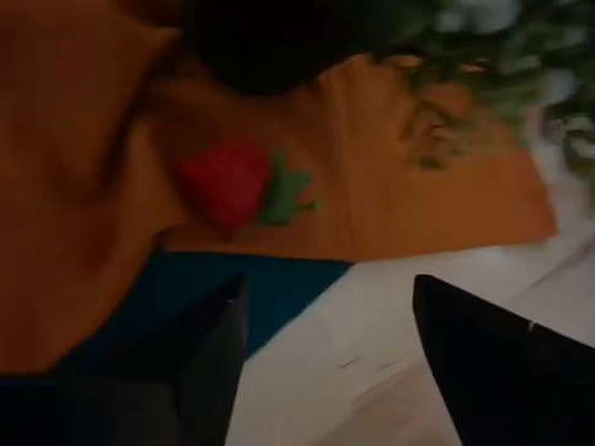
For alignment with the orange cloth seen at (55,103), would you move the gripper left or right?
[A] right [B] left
[B]
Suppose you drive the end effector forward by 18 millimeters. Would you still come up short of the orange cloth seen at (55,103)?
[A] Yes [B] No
[A]
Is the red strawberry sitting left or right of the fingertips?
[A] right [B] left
[B]
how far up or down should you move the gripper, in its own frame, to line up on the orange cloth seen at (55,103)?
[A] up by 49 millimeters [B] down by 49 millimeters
[A]
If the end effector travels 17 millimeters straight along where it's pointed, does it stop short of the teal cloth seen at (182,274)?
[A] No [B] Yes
[B]
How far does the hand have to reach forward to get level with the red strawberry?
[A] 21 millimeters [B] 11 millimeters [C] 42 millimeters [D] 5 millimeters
[C]
